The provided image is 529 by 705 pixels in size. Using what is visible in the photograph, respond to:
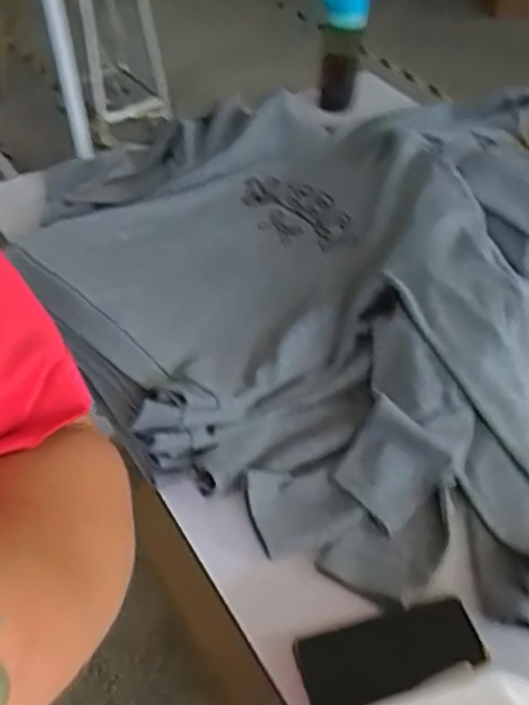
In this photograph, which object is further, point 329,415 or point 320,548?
point 329,415

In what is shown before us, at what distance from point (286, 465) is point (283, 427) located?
5.3 cm

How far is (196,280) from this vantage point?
1033 millimetres

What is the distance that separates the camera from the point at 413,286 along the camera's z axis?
877 mm

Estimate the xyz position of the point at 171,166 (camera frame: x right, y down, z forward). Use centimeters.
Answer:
(-15.3, -30.2, 117.1)

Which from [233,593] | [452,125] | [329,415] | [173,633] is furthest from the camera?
[173,633]

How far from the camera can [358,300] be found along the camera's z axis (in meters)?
0.891

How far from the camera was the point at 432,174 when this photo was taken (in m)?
1.012

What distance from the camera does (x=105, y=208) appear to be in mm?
1113

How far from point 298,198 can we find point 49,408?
838 millimetres

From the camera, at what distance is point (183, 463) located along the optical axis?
29.44 inches

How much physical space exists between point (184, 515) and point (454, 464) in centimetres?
29.6

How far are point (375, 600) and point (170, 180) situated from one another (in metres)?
0.753

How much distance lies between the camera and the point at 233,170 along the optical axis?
1.119 metres

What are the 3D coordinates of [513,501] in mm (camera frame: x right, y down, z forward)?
(258, 156, 721)

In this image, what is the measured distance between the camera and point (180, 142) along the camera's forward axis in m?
1.172

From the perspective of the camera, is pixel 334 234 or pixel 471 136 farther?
pixel 471 136

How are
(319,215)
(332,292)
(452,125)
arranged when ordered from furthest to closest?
(452,125) > (319,215) > (332,292)

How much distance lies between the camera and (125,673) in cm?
129.3

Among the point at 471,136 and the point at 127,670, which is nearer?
the point at 471,136

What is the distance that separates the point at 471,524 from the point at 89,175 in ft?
2.731

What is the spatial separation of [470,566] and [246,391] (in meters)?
0.305

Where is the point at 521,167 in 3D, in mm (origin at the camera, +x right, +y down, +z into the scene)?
(351, -251, 998)
